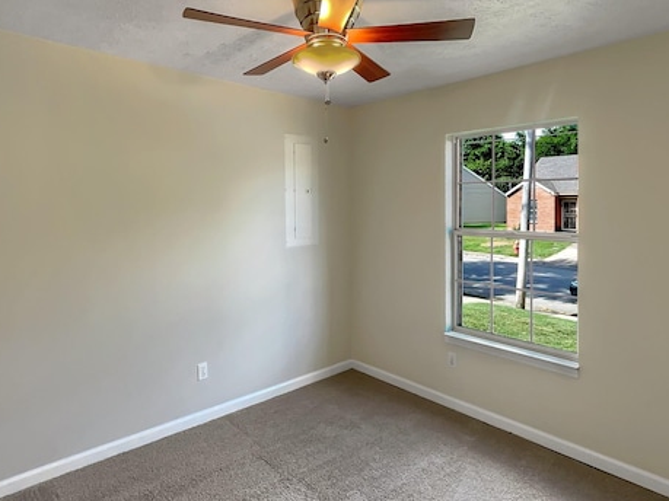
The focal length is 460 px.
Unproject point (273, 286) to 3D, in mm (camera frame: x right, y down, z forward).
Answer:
(-488, 287, 3594)

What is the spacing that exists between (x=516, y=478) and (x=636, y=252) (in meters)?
1.40

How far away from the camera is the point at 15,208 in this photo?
2.39 m

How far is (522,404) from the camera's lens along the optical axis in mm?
3007

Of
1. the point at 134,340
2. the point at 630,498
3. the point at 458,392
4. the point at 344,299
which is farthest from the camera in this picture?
the point at 344,299

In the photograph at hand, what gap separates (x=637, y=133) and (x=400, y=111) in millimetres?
1679

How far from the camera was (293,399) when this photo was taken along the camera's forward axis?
357 centimetres

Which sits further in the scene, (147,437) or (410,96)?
(410,96)

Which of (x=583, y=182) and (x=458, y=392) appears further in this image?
(x=458, y=392)

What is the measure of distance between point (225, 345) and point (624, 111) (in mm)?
2874

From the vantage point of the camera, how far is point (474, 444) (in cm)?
290

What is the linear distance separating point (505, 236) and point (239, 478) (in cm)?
230

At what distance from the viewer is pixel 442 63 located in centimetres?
282

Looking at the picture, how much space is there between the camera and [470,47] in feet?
8.40

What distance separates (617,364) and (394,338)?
168 cm

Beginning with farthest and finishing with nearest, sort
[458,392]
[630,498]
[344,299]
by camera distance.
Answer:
[344,299]
[458,392]
[630,498]

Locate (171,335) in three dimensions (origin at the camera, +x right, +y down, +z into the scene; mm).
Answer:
(-1094, 573, 3016)

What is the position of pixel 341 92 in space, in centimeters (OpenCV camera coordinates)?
(5, -118, 349)

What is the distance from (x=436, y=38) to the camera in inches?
68.8

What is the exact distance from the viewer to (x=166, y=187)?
2959 millimetres

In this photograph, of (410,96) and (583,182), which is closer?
(583,182)

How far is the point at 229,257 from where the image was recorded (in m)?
3.30

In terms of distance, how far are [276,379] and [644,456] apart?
2463 mm
